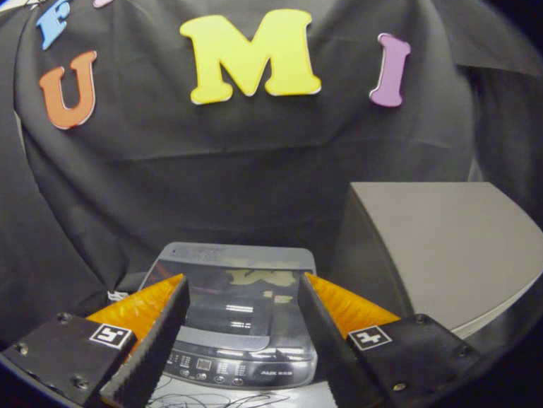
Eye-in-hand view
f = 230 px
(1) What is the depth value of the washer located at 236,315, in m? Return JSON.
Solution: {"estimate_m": 0.39}
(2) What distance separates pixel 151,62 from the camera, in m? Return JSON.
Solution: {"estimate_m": 0.45}
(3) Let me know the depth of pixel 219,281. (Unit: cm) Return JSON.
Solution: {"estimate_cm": 43}
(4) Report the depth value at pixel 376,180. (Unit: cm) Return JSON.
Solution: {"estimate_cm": 75}
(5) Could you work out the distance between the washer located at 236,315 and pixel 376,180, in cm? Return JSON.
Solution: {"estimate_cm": 66}
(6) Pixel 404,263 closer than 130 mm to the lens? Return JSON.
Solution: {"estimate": false}
